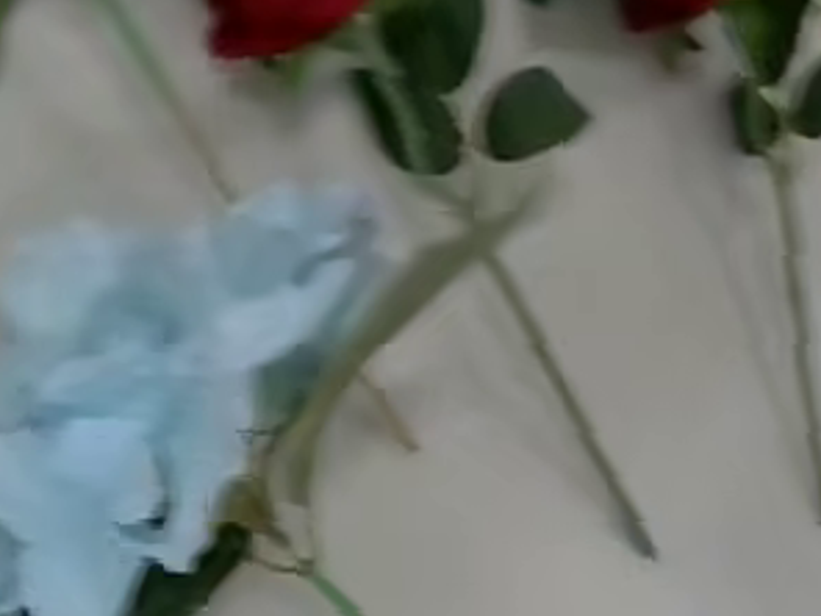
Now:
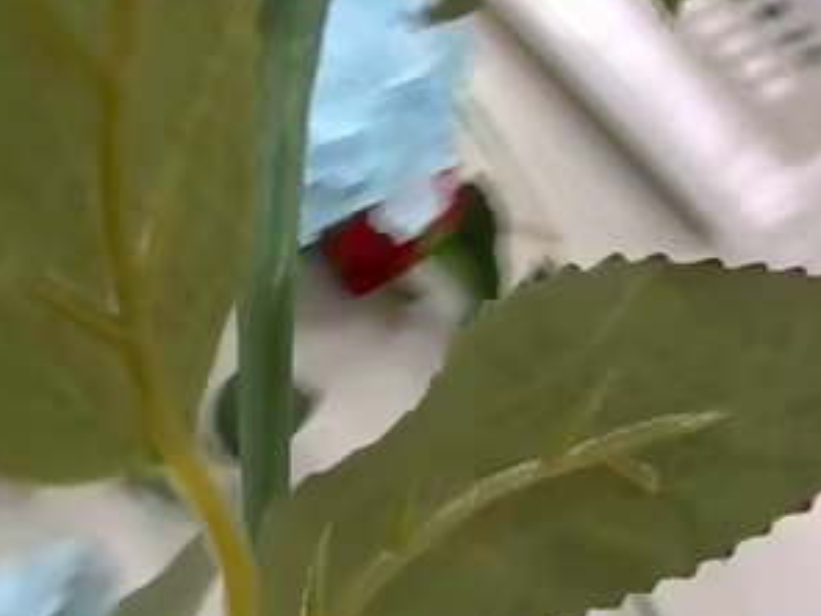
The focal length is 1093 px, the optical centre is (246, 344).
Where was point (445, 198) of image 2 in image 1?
out of view
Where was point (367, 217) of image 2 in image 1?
out of view
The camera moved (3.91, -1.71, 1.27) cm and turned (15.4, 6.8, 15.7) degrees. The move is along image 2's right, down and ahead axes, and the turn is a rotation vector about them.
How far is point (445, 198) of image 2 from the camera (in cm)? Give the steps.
Match in image 1: out of view, so can't triangulate
Estimated depth ≈ 48.8 cm
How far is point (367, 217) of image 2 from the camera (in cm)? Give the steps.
Match in image 1: out of view, so can't triangulate
Estimated depth ≈ 48.1 cm
